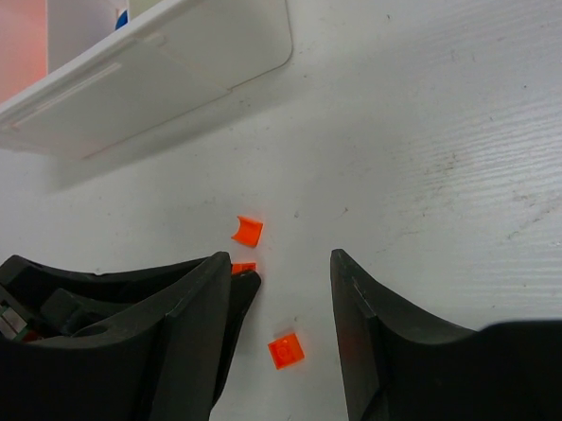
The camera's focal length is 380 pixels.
how much distance between gripper fingers and the curved orange lego at (250, 228)
Use meters. No need to be exact. Leave out the unit.
0.10
